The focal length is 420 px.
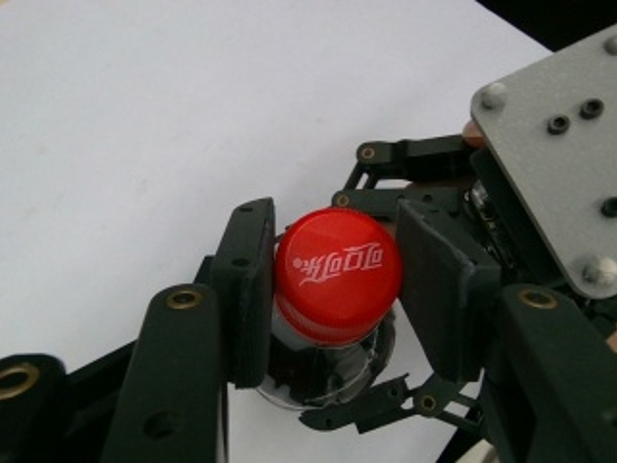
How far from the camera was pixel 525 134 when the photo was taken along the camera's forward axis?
104 millimetres

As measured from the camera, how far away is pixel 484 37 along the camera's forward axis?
41.9cm

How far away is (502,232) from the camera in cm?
14.4

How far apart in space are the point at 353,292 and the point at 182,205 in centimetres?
24.0

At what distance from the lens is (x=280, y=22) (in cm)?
38.9

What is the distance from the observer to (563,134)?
3.96 inches

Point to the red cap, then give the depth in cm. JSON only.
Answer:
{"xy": [338, 261], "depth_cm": 10.0}

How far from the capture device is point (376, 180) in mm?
180

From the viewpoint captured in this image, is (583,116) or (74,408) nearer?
(74,408)

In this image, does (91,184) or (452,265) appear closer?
(452,265)

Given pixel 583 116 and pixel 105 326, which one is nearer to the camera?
pixel 583 116

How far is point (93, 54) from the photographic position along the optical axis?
34.7cm

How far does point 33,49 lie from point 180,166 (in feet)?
0.534

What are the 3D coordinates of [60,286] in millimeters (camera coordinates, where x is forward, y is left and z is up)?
(277, 165, -37)

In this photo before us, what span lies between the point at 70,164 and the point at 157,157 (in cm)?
6.2

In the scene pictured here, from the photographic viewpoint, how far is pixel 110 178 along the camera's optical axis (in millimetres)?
310

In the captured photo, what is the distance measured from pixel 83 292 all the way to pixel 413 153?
233mm

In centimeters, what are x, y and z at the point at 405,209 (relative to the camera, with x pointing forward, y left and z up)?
(10.6, -2.5, 0.6)
